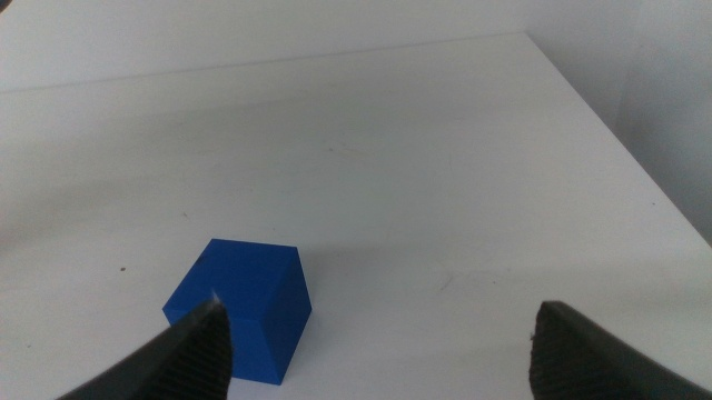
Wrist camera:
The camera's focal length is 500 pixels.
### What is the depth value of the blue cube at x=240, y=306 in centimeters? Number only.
22.7

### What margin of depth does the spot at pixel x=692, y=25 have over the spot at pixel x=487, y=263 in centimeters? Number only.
19.3

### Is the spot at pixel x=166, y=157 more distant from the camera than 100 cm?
no

